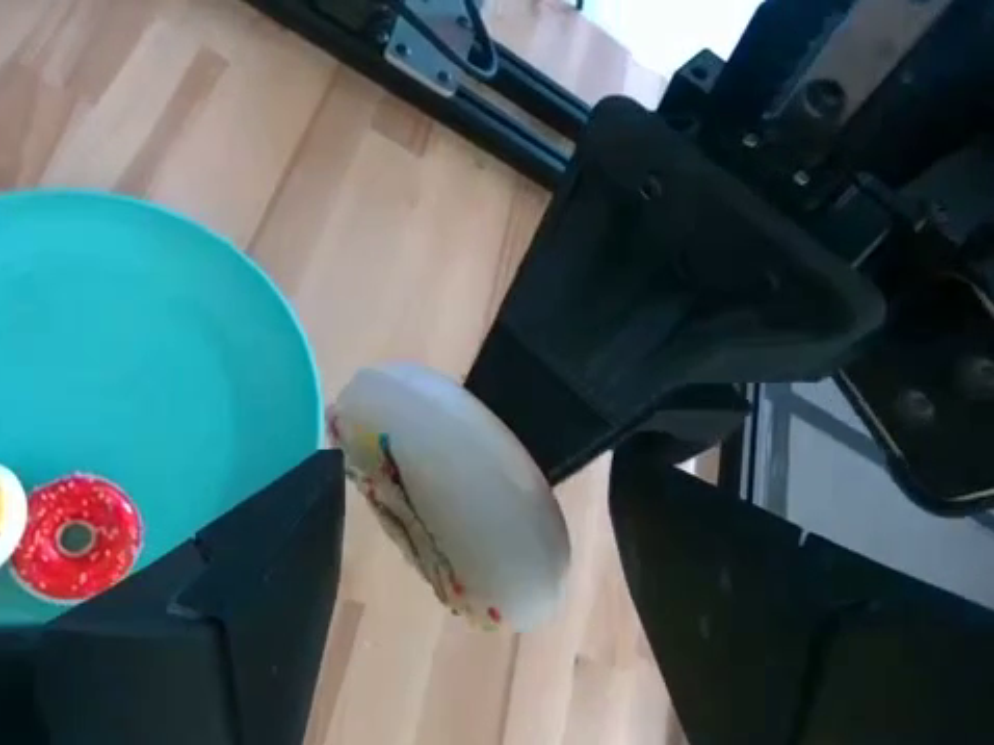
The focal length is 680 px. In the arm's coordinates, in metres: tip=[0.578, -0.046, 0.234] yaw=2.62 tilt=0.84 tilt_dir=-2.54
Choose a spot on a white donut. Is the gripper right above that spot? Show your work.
White donut: pixel (454, 519)
Where the gripper would land: (494, 486)
Gap right in the image ≈ -0.008 m
Gap up in the image ≈ -0.007 m
Image right, in the arm's axes = (cos(yaw), sin(yaw)) = (cos(2.62), sin(2.62)) = (-0.867, 0.498)
Image up, in the arm's axes = (-sin(yaw), cos(yaw)) = (-0.498, -0.867)
Move = gap right × image right + gap up × image up = -0.008 × (-0.867, 0.498) + (-0.007) × (-0.498, -0.867) = (0.010, 0.002) m
Goal = tip + move = (0.578, -0.046) + (0.010, 0.002) = (0.588, -0.044) m
Distance to move = √(0.010² + 0.002²) = 0.010 m
Lined up (within 0.02 m)? 0.010 < 0.02, so yes
